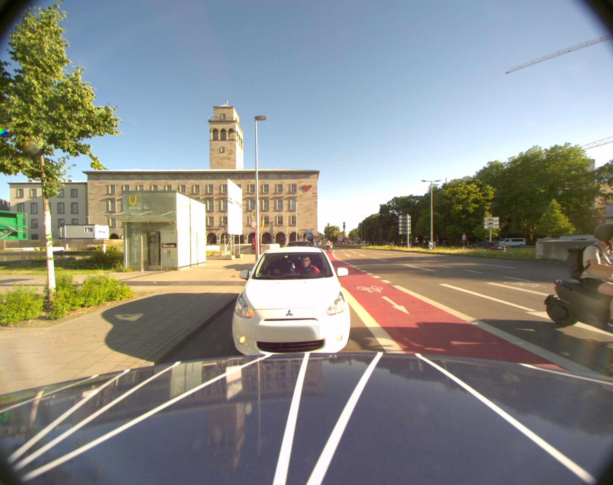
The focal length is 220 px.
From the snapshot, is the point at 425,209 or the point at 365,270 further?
the point at 425,209

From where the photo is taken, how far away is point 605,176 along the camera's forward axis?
160ft

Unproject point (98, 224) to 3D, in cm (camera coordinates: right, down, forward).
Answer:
(-4342, -416, 4460)

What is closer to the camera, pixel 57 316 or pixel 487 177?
pixel 57 316

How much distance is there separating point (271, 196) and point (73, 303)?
53.0m

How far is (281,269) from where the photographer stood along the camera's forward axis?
4.71 meters

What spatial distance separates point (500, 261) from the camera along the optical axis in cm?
1421

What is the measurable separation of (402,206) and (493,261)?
65962mm

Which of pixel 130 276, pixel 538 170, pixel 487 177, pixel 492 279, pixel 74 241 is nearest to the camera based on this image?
pixel 492 279

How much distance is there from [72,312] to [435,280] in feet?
35.7

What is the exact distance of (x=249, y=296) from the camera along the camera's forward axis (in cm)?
317

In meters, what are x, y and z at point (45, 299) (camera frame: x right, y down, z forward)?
(-6.72, 1.39, 5.51)

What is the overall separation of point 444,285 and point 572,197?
71011 mm

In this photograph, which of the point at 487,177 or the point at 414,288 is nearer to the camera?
the point at 414,288

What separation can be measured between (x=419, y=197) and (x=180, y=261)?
76.4 meters

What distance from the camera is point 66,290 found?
572 centimetres

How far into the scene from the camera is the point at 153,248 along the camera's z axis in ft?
40.7

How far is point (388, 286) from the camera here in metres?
7.70

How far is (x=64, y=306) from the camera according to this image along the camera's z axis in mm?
4642

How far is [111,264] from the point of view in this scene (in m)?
13.9

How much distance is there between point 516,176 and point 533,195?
10247 millimetres

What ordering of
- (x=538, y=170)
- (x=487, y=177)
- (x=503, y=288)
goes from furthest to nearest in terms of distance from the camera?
(x=487, y=177) > (x=538, y=170) > (x=503, y=288)

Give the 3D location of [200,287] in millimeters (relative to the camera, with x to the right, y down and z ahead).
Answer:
(-3883, 1525, 7802)
